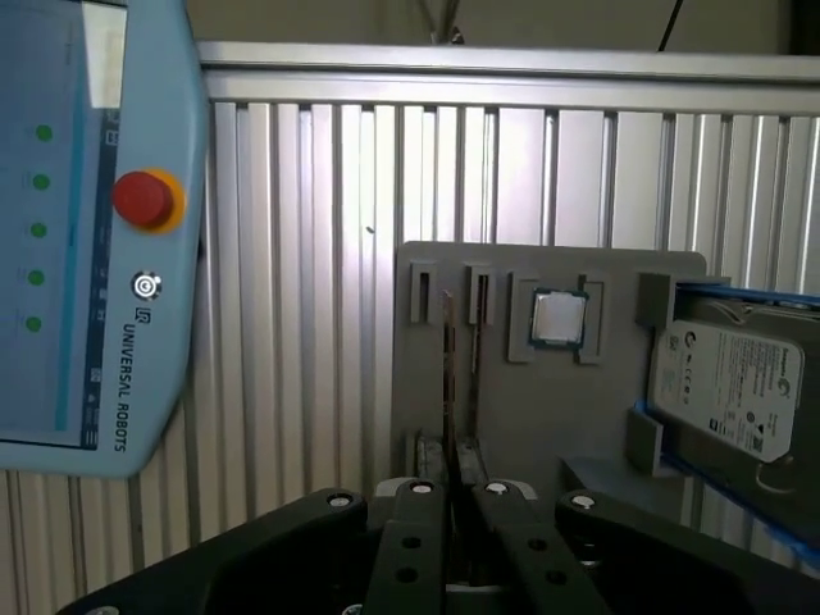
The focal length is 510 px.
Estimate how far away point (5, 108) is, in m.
0.285
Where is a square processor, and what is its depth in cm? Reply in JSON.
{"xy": [561, 318], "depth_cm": 32.1}
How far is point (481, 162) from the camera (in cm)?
32.8
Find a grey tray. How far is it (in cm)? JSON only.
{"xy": [545, 417], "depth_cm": 34.0}
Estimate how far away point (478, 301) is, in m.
0.312
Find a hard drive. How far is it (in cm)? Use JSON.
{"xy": [725, 383], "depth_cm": 26.3}
